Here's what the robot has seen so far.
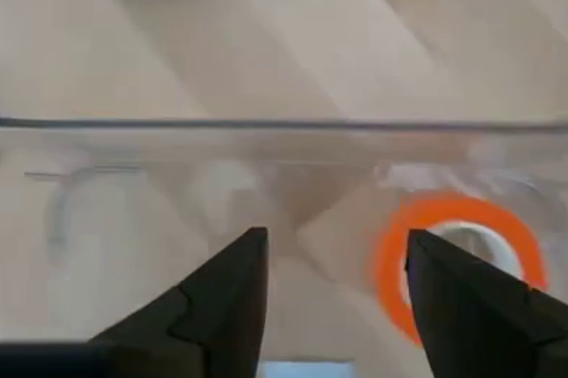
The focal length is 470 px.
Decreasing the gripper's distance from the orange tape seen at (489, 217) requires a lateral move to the right.
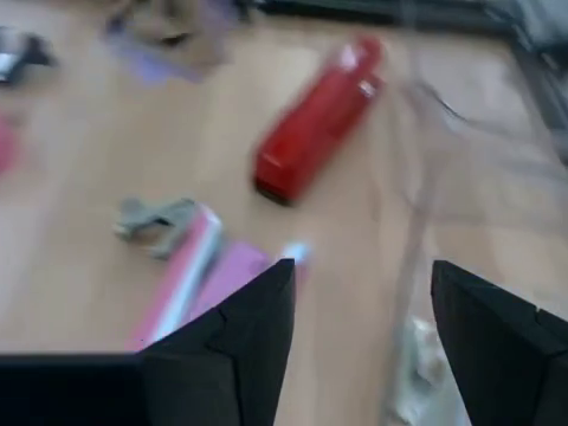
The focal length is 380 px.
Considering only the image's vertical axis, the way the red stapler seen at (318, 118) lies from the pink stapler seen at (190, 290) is up.
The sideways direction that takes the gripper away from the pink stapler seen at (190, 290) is right.
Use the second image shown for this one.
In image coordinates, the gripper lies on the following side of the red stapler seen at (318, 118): right.
